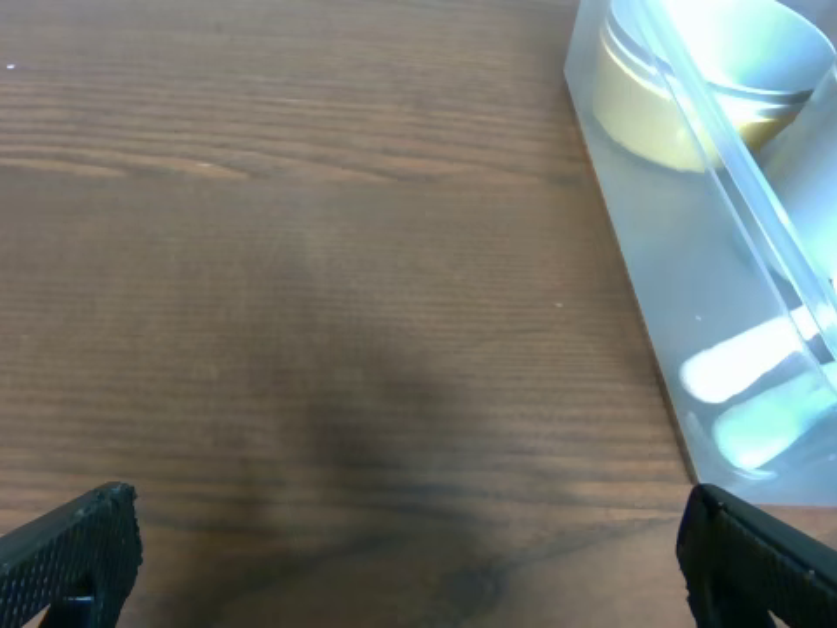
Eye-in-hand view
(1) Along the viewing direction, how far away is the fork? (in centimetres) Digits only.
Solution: 19.8
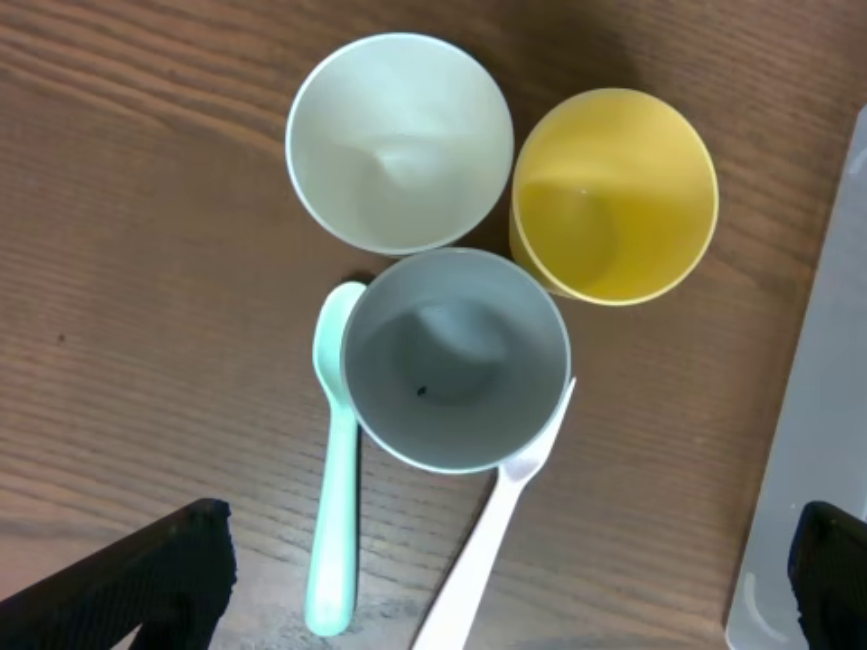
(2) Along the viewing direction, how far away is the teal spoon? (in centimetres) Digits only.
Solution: 26.5
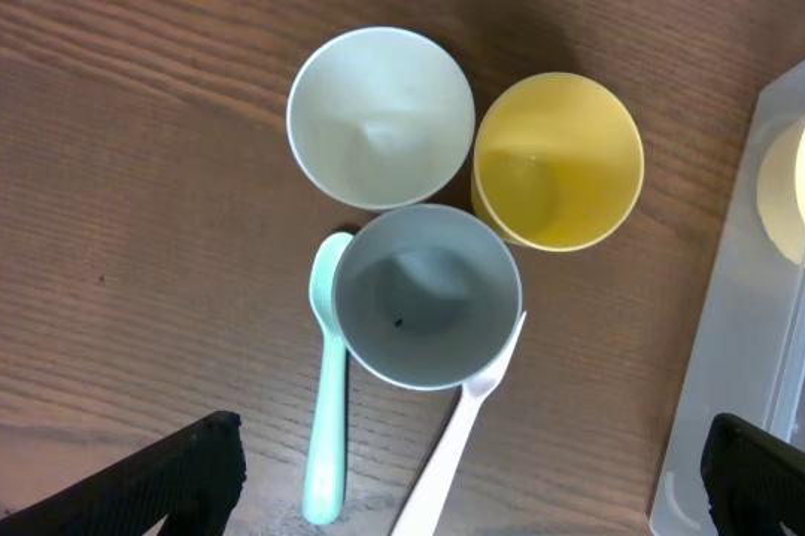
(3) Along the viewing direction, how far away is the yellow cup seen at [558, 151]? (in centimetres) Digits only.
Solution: 27.5
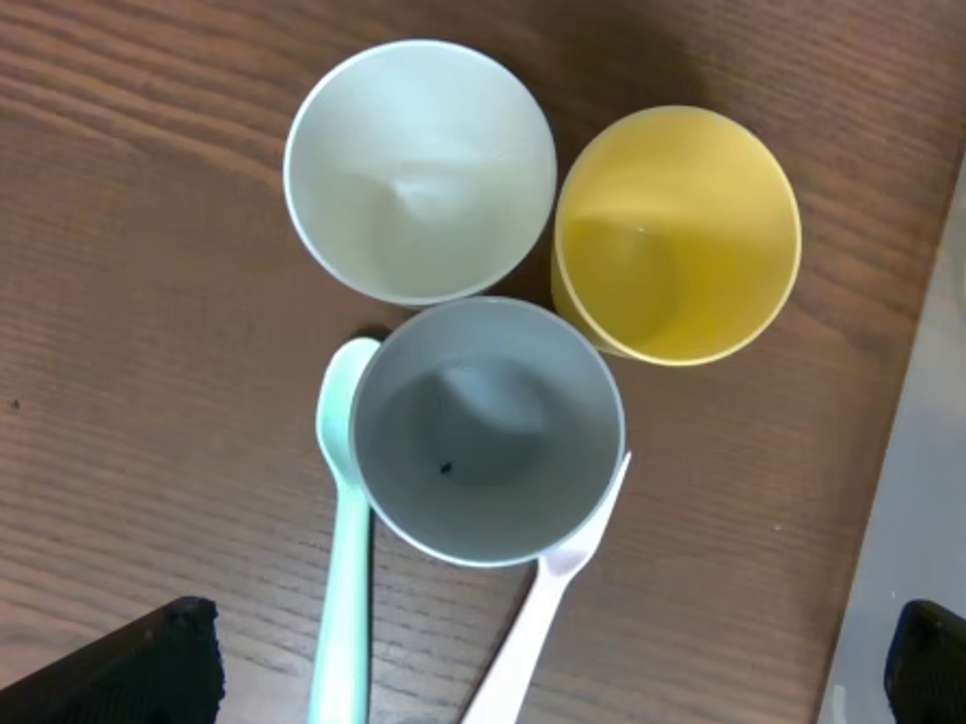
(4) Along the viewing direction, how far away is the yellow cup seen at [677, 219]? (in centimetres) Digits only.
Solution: 27.5
